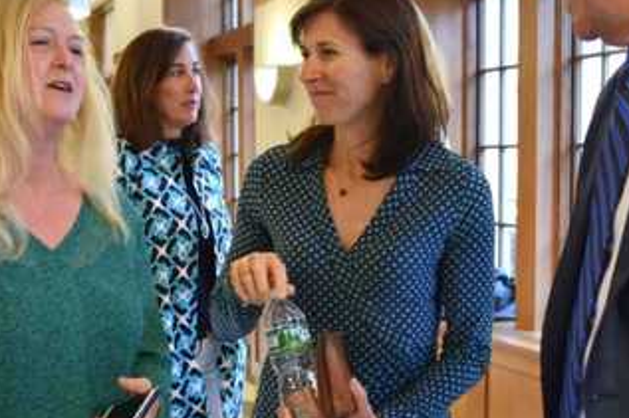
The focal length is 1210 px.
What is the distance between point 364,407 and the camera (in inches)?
75.1

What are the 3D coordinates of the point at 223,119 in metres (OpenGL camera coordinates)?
(-0.75, 0.73, -9.92)

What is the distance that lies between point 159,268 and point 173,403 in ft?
1.08

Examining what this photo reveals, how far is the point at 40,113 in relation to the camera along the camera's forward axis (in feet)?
5.86

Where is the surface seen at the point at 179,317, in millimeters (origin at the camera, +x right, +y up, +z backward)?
(-329, -266, -2931)

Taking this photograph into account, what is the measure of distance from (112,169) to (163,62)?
118 centimetres

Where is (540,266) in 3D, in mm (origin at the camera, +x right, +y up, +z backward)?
(989, -253, -5269)

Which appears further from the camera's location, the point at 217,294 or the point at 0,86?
the point at 217,294

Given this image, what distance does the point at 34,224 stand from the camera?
174cm

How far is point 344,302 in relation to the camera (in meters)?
2.07

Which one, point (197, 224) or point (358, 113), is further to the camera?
point (197, 224)

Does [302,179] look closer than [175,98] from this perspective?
Yes

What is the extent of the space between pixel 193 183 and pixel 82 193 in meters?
1.20

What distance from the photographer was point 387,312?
2050 mm

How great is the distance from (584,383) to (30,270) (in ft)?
2.52

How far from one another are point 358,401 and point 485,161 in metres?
4.20

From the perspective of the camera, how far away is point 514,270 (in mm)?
5584

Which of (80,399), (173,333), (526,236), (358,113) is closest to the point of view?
(80,399)

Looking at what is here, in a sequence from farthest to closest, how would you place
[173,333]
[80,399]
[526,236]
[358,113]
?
[526,236], [173,333], [358,113], [80,399]

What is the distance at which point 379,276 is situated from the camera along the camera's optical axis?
205 cm

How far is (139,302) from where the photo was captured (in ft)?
6.07

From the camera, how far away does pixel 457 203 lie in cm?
210

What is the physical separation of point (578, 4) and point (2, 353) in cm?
89
